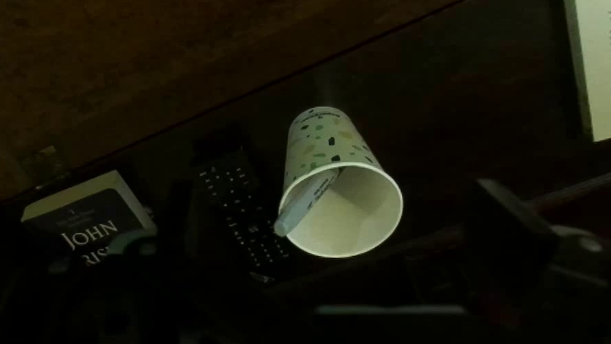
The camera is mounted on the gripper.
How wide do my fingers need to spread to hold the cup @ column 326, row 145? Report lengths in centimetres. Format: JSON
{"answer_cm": 8.4}
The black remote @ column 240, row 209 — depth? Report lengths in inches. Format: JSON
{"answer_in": 18.5}
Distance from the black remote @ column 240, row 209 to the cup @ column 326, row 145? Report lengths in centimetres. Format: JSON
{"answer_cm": 13.3}
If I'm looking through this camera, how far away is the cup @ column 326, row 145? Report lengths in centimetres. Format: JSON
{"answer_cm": 37.2}
